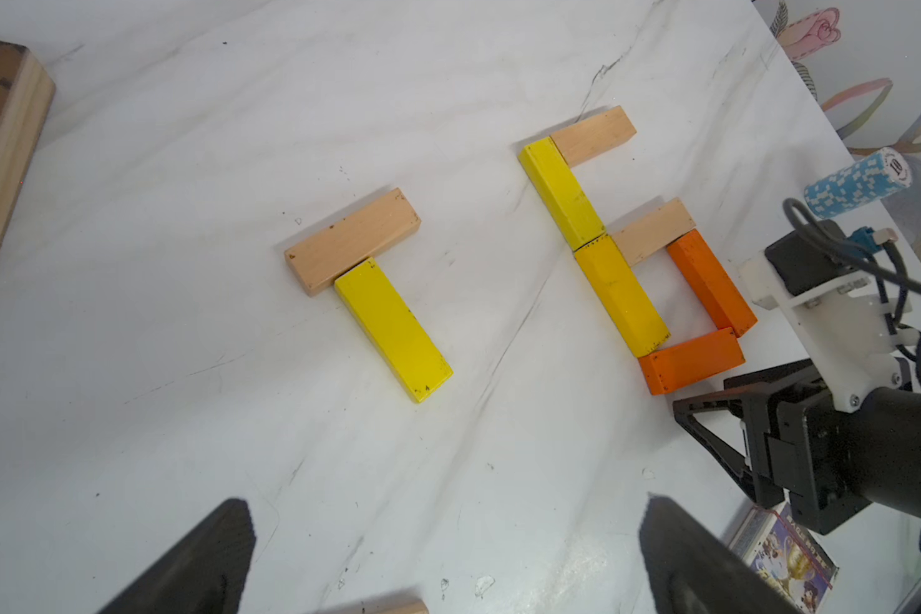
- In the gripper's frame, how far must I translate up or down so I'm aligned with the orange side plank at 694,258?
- 5.2 cm down
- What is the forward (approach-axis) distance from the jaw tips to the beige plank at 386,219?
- 21.2 cm
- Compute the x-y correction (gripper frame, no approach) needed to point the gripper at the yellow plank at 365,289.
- 5.4 cm left, then 3.5 cm down
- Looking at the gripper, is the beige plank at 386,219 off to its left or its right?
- left
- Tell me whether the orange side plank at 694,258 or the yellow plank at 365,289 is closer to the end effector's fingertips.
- the yellow plank
